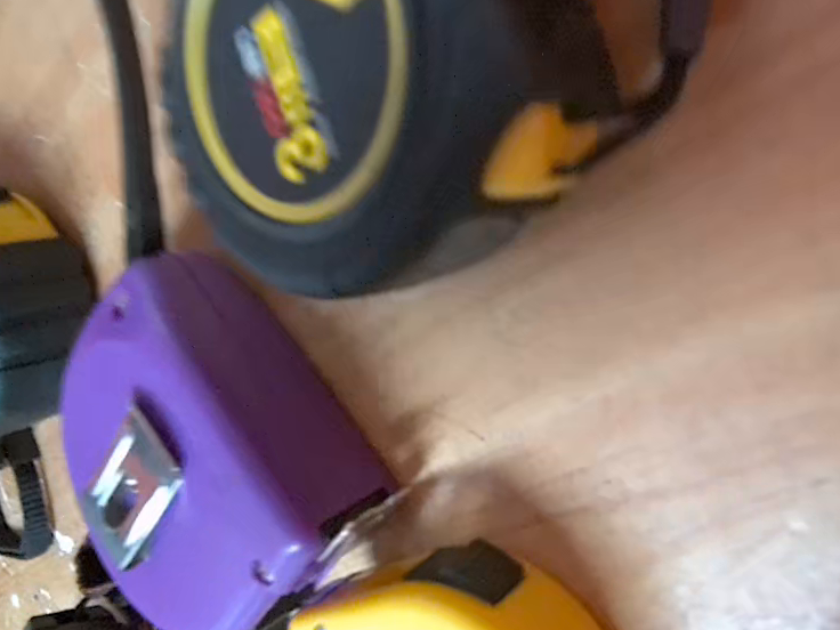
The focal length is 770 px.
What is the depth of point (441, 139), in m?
0.091
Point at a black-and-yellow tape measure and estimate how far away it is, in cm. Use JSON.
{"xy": [326, 55], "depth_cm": 9.7}
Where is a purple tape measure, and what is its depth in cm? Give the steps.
Location: (209, 449)
Edge pixels: (89, 317), (306, 590)
Apparent size = √((306 - 89)² + (590 - 317)²) = 349 px
True size ≈ 7.0 cm
Depth = focal length · true size / apparent size = 770 · 7.0 / 349 = 15.4 cm
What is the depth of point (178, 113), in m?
0.116
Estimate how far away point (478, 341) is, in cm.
13.5
